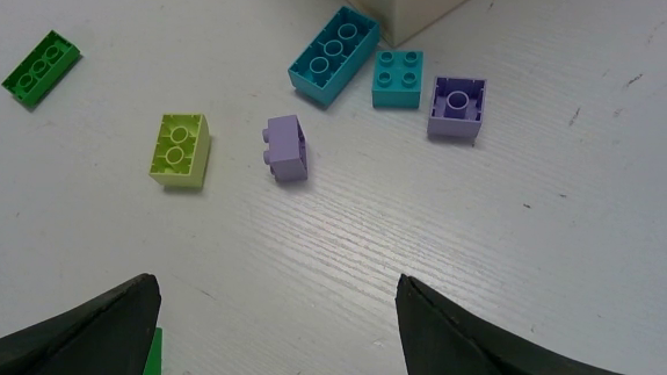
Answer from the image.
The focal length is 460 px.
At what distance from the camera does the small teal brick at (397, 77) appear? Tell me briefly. Looks like 30.0 centimeters.
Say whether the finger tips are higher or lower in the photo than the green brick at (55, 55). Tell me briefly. In the photo, the finger tips appear lower than the green brick at (55, 55).
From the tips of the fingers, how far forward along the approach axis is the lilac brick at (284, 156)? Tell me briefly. 13.6 centimeters ahead.
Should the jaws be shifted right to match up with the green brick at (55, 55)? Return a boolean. false
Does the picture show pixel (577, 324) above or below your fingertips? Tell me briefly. Pixel (577, 324) appears below the fingertips in the picture.
